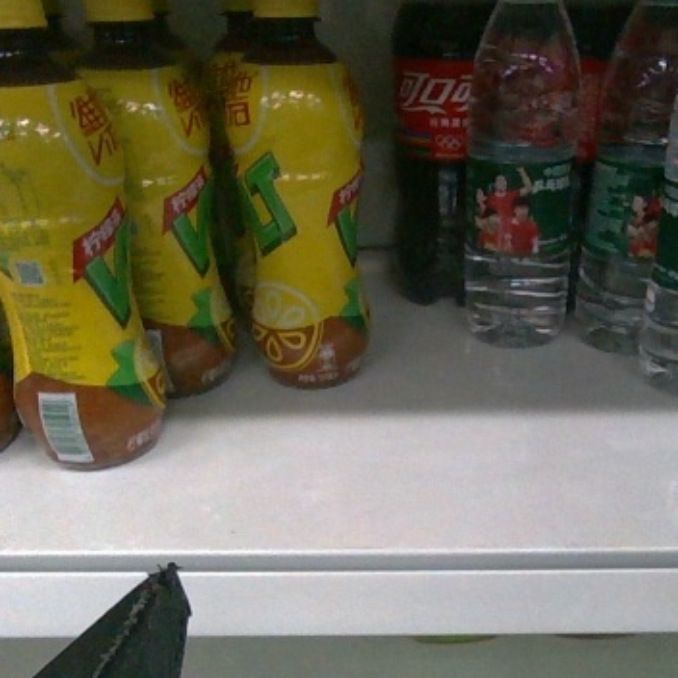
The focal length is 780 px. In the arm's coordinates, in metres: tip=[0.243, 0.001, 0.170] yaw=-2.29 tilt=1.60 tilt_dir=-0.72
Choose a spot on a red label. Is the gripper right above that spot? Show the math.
Red label: pixel (432, 141)
Spot straight below the gripper: below the image
Error right in the image: about -0.004 m
Error up in the image: about 0.428 m
Image right, in the arm's axes = (cos(yaw), sin(yaw)) = (cos(-2.29), sin(-2.29)) = (-0.659, -0.752)
Image up, in the arm's axes = (-sin(yaw), cos(yaw)) = (0.752, -0.659)
Move = error right * image right + error up * image up = -0.004 * (-0.659, -0.752) + 0.428 * (0.752, -0.659) = (0.324, -0.279) m
Target = tip + move = (0.243, 0.001) + (0.324, -0.279) = (0.567, -0.278) m
Distance to move = sqrt(0.324^2 + (-0.279)^2) = 0.428 m
Lined up (within 0.02 m)? 0.428 >= 0.02, so no
